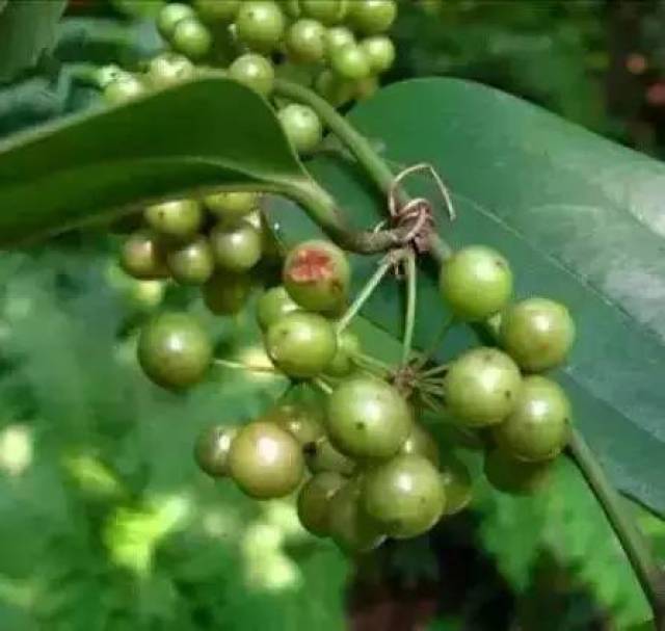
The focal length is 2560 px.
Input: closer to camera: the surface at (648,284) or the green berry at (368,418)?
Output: the green berry at (368,418)
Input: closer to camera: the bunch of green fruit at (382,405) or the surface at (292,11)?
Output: the bunch of green fruit at (382,405)
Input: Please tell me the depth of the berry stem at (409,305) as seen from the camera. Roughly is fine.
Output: approximately 11 inches
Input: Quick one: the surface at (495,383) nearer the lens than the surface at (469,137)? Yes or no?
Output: yes
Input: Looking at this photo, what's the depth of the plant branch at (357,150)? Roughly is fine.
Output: approximately 12 inches
